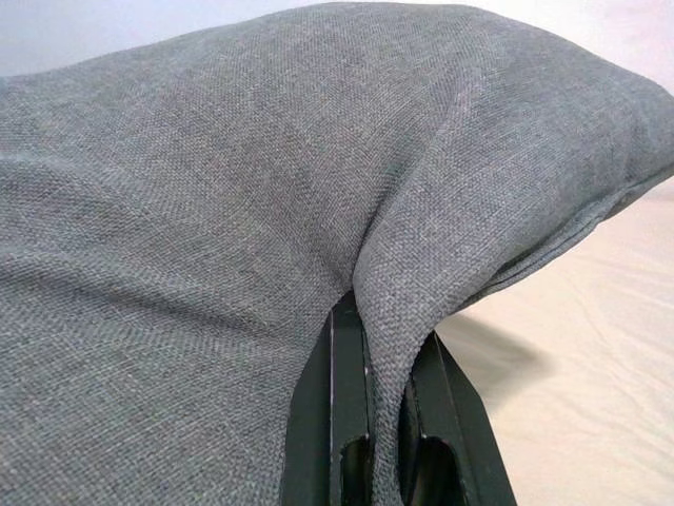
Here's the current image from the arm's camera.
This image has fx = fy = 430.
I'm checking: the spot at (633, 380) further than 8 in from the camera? Yes.
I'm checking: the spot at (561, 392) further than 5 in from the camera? Yes.
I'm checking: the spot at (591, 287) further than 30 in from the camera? No.
